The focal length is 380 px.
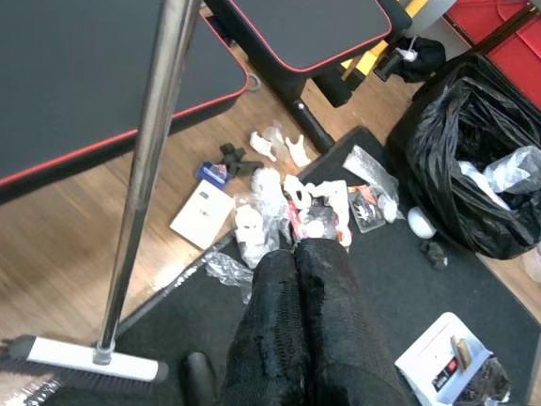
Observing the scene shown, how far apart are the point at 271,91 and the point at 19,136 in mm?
837

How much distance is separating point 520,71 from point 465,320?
0.838m

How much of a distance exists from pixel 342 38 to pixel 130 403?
2.219ft

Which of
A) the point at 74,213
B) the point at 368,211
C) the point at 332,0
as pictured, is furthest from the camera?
the point at 368,211

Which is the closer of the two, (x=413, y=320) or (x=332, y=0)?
(x=332, y=0)

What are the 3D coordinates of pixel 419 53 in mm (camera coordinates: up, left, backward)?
(540, -536, -1343)

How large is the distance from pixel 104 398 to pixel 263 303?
2.245 ft

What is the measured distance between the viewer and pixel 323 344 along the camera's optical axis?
6.4 cm

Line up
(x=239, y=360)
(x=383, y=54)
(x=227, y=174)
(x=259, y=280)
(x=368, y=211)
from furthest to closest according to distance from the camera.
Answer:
1. (x=383, y=54)
2. (x=368, y=211)
3. (x=227, y=174)
4. (x=259, y=280)
5. (x=239, y=360)

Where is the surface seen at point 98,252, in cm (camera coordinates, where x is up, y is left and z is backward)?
(-9.2, 32.2, -71.2)

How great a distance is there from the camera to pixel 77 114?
0.329 meters

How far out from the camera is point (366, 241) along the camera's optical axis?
98.2cm

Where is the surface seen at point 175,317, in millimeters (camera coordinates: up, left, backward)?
(-216, 180, -722)

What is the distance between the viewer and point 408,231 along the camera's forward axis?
1064 mm

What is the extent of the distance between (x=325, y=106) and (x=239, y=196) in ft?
1.475

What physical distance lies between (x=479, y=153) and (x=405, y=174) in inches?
9.99

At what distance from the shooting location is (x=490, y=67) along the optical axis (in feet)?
3.394

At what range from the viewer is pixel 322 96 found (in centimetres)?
115.1

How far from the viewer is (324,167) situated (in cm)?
102.3

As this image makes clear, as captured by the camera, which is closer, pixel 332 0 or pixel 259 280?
pixel 259 280

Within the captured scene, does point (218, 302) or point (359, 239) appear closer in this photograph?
point (218, 302)

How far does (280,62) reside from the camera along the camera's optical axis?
0.477 m

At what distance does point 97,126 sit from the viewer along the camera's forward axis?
33.1 cm
